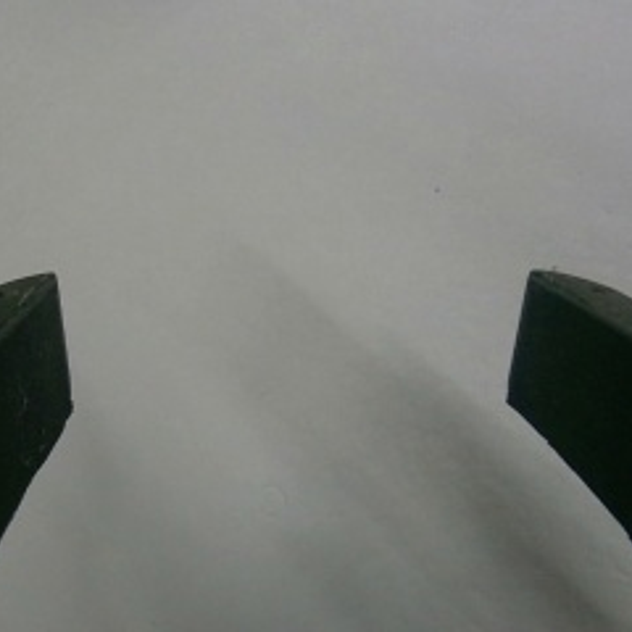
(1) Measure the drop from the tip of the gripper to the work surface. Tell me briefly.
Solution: The drop is 2.9 centimeters.
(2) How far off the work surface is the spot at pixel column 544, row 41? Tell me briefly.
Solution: Its height is 0.0 centimeters.
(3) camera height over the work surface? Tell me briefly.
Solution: It's 13.3 centimeters up.
